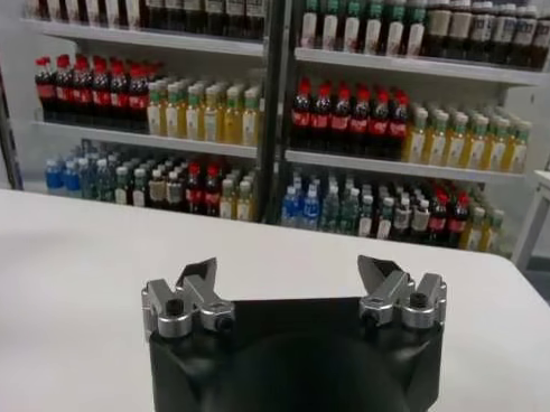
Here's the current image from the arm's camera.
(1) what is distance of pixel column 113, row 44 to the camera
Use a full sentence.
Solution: Pixel column 113, row 44 is at a depth of 162.2 cm.
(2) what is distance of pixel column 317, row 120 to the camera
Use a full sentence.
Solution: Pixel column 317, row 120 is at a depth of 135.6 cm.
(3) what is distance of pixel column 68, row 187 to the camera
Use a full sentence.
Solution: Pixel column 68, row 187 is at a depth of 155.8 cm.
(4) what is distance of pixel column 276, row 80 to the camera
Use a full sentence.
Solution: Pixel column 276, row 80 is at a depth of 122.9 cm.
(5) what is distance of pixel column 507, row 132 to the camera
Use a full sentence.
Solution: Pixel column 507, row 132 is at a depth of 128.4 cm.
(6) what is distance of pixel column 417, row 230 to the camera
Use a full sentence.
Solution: Pixel column 417, row 230 is at a depth of 141.9 cm.
